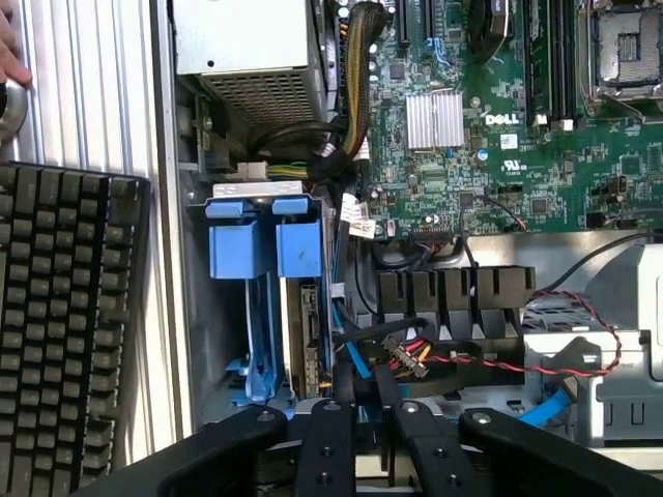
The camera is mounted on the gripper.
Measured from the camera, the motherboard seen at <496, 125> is 0.329 meters away.
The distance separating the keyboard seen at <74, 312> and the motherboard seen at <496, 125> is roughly 0.385 meters.
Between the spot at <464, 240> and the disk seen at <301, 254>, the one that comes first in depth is the disk seen at <301, 254>.
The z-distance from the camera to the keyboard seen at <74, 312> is 0.343 meters.
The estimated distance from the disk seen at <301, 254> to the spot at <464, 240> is 0.163 meters.
